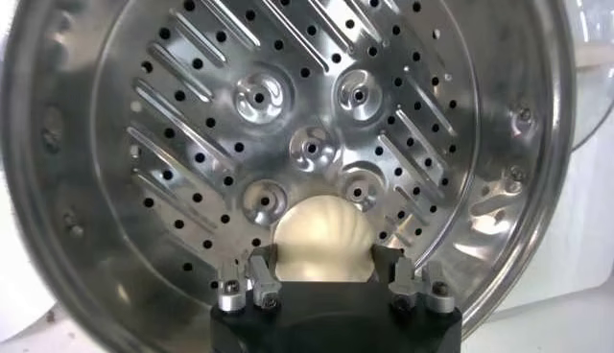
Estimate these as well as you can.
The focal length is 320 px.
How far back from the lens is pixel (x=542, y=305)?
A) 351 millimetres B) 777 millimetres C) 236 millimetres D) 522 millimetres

D) 522 millimetres

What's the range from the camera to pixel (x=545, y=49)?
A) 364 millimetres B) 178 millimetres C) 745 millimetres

B) 178 millimetres

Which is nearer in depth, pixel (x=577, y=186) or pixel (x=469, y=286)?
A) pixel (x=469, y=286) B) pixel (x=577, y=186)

A) pixel (x=469, y=286)

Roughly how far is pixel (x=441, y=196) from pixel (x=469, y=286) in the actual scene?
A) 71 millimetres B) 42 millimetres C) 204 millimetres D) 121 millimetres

A) 71 millimetres

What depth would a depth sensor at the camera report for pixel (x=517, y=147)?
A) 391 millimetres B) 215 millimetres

B) 215 millimetres

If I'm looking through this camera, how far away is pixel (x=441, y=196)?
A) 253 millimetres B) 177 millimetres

A) 253 millimetres

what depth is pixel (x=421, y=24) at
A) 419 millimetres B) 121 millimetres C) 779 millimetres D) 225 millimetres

D) 225 millimetres

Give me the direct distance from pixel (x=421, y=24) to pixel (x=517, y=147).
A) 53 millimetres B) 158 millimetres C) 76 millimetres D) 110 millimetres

D) 110 millimetres

